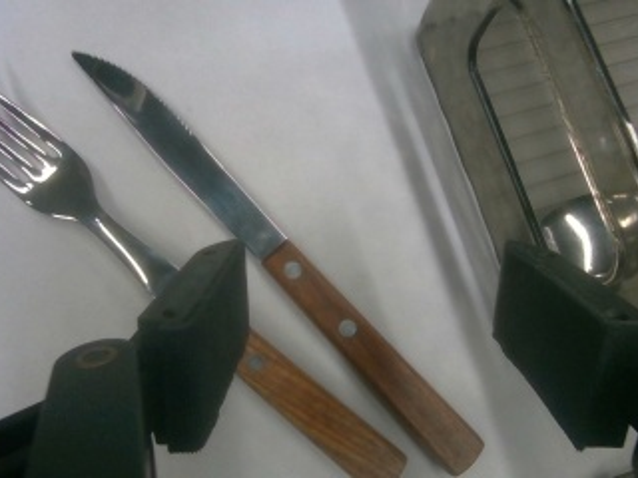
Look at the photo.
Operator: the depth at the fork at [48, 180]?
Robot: around 0.155m
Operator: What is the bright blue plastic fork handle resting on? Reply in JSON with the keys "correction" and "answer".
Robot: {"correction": "The fork's handle is brown wood, not bright blue plastic.", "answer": "a white surface"}
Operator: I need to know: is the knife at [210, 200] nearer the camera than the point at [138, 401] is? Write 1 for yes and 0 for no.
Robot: 0
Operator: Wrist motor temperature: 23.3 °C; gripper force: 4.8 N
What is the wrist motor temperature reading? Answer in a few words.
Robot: 23.3 °C
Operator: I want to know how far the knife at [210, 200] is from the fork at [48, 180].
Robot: around 0.057m
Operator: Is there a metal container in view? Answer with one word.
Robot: Yes
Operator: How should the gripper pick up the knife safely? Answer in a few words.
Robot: Grip it by the handle.
